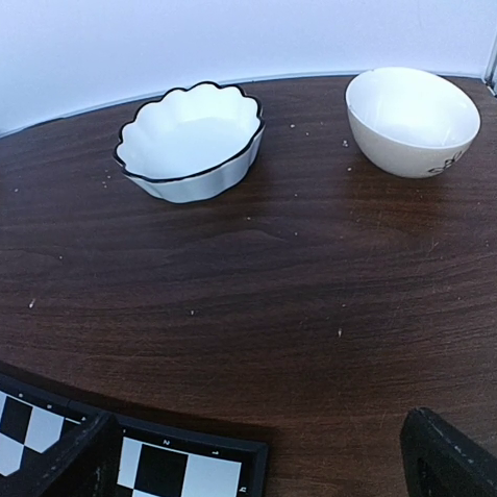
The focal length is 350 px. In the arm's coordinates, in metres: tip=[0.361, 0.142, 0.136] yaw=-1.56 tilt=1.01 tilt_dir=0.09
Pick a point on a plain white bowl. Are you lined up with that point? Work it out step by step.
Plain white bowl: pixel (414, 122)
Spot straight below the gripper: (290, 446)
Gap right in the picture ≈ 0.140 m
Gap up in the picture ≈ 0.262 m
Picture right, in the arm's axes = (cos(yaw), sin(yaw)) = (cos(-1.56), sin(-1.56)) = (0.011, -1.000)
Picture up, in the arm's axes = (-sin(yaw), cos(yaw)) = (1.000, 0.011)
Move = gap right × picture right + gap up × picture up = 0.140 × (0.011, -1.000) + 0.262 × (1.000, 0.011) = (0.264, -0.137) m
Target = tip + move = (0.361, 0.142) + (0.264, -0.137) = (0.625, 0.005) m
Distance to move = √(0.264² + (-0.137)²) = 0.297 m
Lined up (within 0.02 m)? 0.297 ≥ 0.02, so no
